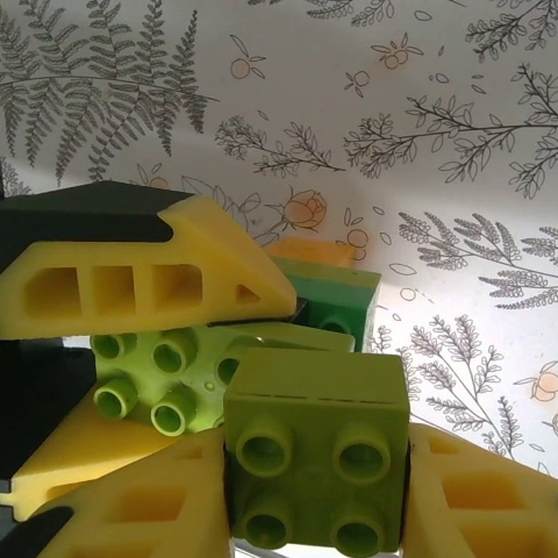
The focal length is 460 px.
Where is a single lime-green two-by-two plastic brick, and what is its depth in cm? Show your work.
Pixel: (312, 407)
Opposite edges: (226, 449), (407, 456)
Apparent size = sqrt((407 - 226)^2 + (456 - 449)^2) = 181 px
Physical size ≈ 3.2 cm
Depth = focal length * physical size / apparent size = 460 * 3.2 / 181 = 8.1 cm
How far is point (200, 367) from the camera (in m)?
0.106
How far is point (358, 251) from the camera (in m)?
0.197
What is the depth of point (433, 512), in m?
0.064
